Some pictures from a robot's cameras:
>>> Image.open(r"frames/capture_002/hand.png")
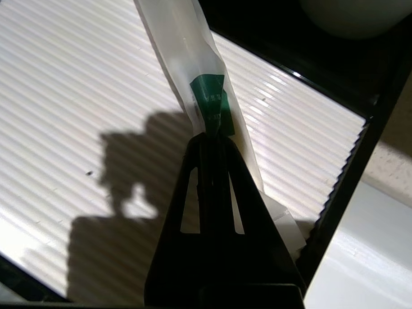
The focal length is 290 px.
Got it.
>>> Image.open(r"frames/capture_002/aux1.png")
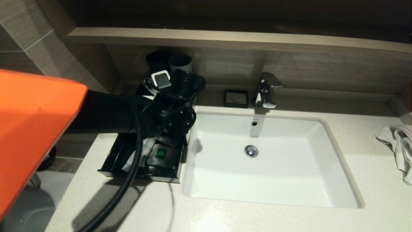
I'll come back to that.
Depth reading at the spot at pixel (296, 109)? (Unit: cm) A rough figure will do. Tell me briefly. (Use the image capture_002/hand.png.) Roughly 17 cm.
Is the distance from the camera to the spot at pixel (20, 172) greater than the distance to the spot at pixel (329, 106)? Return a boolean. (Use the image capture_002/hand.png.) false
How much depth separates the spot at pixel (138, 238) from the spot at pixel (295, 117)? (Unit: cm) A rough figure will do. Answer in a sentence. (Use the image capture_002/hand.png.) The gap is 3 cm.
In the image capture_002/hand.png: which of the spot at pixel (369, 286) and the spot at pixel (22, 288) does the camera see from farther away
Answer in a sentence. The spot at pixel (369, 286) is more distant.
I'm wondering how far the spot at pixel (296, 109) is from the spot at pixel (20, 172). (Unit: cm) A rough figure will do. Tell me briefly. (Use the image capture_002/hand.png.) About 15 cm.
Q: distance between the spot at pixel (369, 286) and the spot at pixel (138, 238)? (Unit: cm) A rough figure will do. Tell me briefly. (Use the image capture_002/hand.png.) Roughly 32 cm in a straight line.
